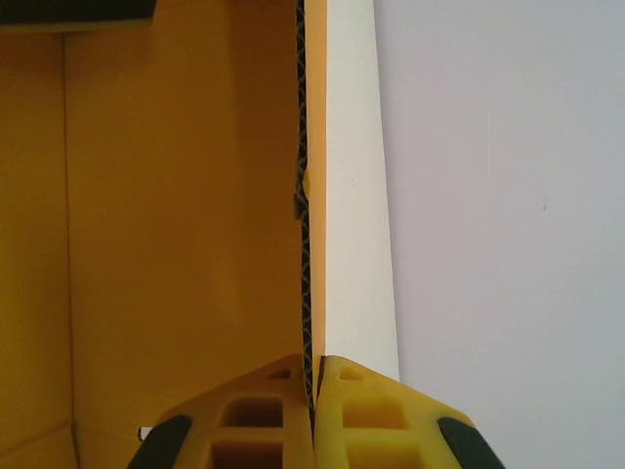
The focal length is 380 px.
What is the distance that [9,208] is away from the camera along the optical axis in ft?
0.370

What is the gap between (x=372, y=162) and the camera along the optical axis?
43.5 centimetres

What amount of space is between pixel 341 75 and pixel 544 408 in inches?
18.84

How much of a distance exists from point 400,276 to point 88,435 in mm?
435

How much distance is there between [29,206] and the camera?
11.8 centimetres

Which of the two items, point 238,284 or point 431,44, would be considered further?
point 431,44

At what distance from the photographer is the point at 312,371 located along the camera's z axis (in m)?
0.068

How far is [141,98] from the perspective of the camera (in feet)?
0.391

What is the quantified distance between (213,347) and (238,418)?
0.170 feet

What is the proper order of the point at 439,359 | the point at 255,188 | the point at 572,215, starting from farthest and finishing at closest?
the point at 439,359 → the point at 572,215 → the point at 255,188

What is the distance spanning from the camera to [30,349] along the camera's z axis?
0.120 meters

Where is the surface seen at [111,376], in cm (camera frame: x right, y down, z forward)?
(-6.9, 4.9, 12.9)

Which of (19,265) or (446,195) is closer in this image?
(19,265)

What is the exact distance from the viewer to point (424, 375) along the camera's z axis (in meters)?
0.550

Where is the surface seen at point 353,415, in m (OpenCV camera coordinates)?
(0.007, 0.034, 0.071)

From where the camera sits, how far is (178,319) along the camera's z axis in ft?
0.400

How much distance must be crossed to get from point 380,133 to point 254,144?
37.0 cm
